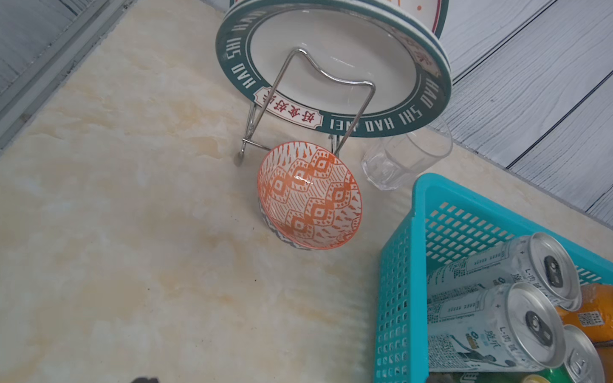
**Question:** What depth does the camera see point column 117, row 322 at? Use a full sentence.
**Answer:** Seen from the camera, point column 117, row 322 lies at a depth of 21.4 centimetres.

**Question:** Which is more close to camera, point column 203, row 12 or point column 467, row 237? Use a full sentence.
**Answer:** Weighing point column 203, row 12 against point column 467, row 237 for camera distance, the nearer is point column 467, row 237.

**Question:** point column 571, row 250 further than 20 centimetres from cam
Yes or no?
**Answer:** yes

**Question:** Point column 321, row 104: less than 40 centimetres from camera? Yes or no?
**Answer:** yes

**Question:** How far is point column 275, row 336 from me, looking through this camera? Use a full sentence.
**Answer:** Along the camera's viewing axis, point column 275, row 336 is 26.2 centimetres out.

